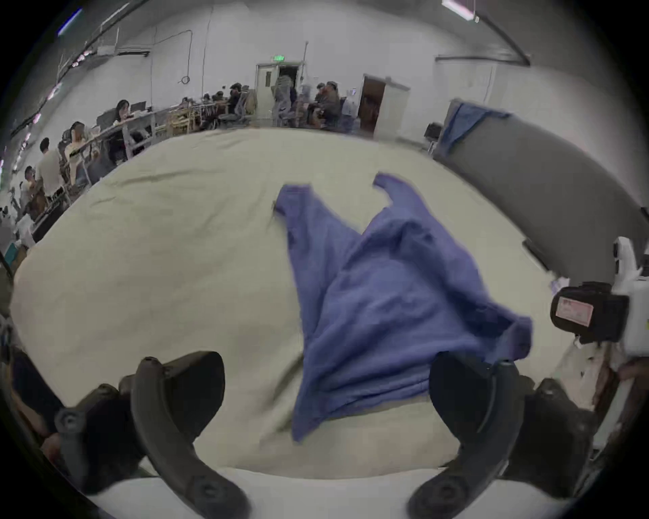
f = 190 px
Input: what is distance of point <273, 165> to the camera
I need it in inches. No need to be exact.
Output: 20 inches
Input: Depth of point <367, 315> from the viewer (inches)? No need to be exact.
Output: 7 inches
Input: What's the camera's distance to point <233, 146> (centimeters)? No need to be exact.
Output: 63 centimeters
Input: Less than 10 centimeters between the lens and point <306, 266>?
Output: Nope
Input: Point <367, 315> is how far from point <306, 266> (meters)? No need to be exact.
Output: 0.10 meters
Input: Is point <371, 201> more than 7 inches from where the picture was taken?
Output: Yep
